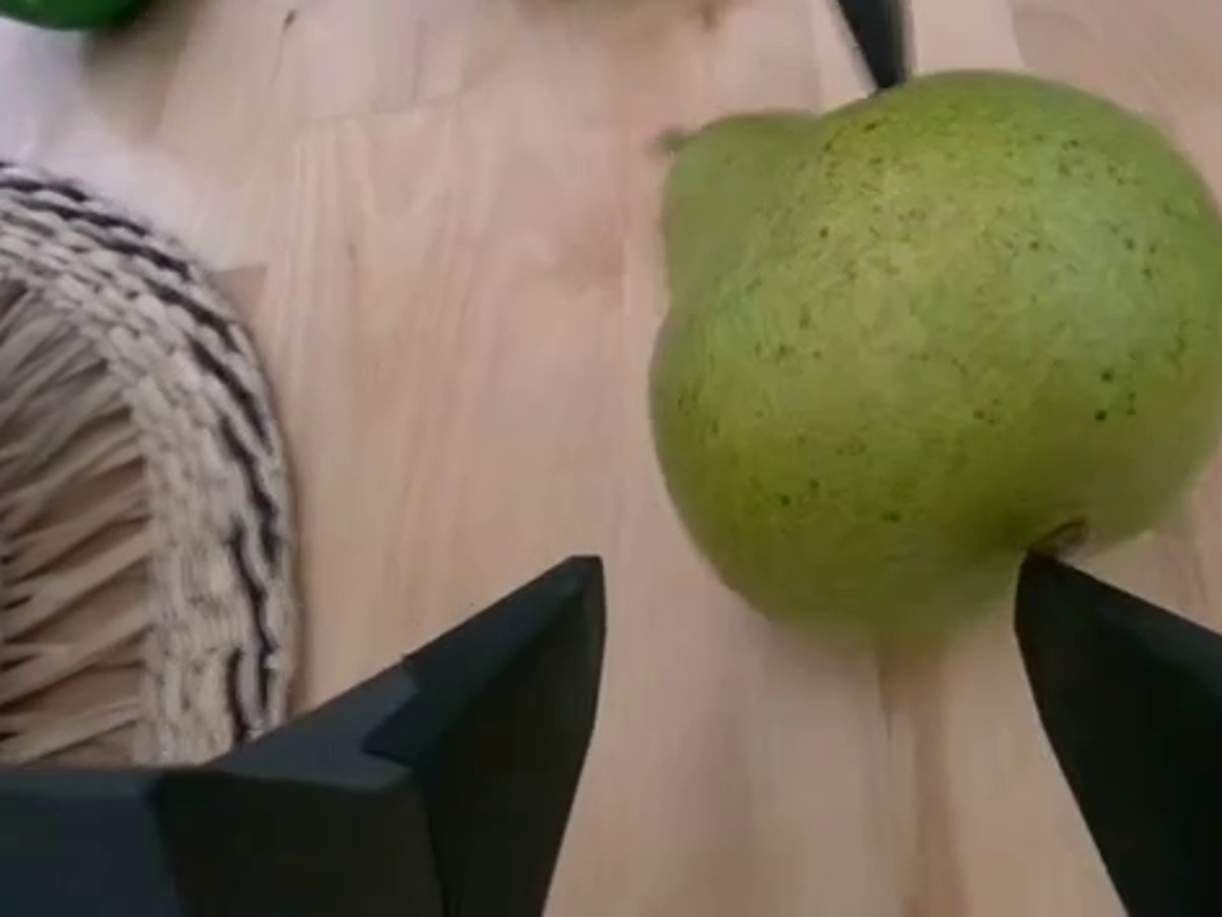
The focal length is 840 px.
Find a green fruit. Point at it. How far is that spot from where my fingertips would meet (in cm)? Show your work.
Where the fingertips would meet: pixel (806, 605), depth ~ 11.0 cm
Green fruit: pixel (948, 350), depth ~ 9.4 cm
Forward = object depth - fingertip depth = 9.4 - 11.0 = -1.6 cm
Right of the fingertips ~ 1.5 cm
Down from the fingertips ~ -3.1 cm
Distance = sqrt(forward**2 + right**2 + down**2) = sqrt((-1.6)**2 + 1.5**2 + (-3.1)**2) = 3.8 cm
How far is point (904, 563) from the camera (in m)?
0.102
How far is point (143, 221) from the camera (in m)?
0.217
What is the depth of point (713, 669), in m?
0.147
